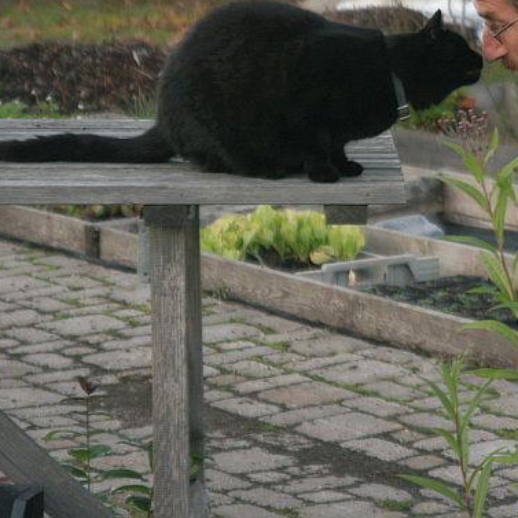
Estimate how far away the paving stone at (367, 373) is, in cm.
1014.1
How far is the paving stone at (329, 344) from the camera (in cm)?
1076.6
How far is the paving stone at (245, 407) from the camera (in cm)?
949.2
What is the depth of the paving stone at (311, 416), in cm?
934.4
